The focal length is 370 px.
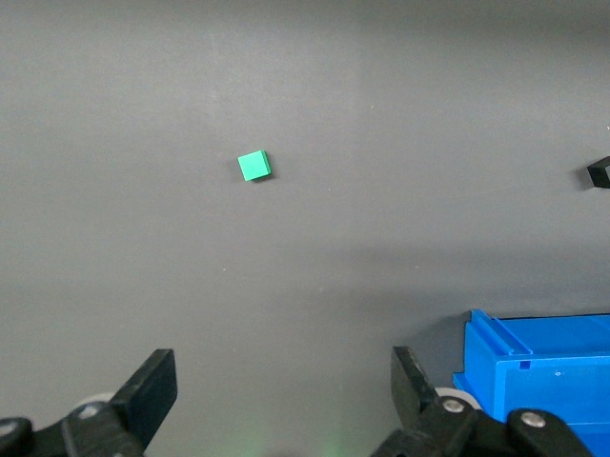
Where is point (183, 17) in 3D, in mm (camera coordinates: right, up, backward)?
(-176, 304, -517)

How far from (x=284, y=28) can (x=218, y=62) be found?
0.105 m

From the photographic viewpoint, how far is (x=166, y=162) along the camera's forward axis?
1.845ft

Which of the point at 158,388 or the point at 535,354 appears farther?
the point at 535,354

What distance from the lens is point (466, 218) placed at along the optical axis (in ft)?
1.863

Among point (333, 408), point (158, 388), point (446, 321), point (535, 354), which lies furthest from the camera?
point (333, 408)

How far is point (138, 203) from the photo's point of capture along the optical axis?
0.577 metres

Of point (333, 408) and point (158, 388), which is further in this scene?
point (333, 408)

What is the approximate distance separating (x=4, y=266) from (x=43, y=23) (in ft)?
1.261

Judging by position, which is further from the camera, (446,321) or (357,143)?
(446,321)

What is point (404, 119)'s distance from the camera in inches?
21.20

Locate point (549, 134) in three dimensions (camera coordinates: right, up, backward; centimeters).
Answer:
(35.4, 14.4, -53.7)

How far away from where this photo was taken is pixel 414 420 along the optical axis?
0.115 m

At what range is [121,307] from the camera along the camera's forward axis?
2.021ft

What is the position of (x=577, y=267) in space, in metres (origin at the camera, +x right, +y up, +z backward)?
(0.425, -0.055, -0.578)

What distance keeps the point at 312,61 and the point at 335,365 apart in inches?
19.01

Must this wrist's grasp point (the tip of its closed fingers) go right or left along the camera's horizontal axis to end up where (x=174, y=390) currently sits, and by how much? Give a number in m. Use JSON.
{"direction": "left", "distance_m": 0.045}

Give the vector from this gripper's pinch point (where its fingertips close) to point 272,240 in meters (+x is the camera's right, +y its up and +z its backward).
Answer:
(-0.046, 0.050, -0.420)

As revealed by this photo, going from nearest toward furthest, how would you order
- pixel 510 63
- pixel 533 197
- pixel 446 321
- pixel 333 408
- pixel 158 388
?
pixel 158 388 < pixel 510 63 < pixel 533 197 < pixel 446 321 < pixel 333 408

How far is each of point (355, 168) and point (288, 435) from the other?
485 mm

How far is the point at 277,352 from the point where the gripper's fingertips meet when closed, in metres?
0.484

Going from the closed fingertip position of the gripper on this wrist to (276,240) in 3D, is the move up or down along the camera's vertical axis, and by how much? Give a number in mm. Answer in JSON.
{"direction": "up", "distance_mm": 50}

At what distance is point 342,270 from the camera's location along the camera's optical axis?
1.939 feet

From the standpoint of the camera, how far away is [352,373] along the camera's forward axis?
629 mm

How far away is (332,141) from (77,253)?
17.63 inches

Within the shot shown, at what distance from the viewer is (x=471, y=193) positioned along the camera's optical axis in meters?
0.559

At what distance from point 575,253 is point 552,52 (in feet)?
0.990
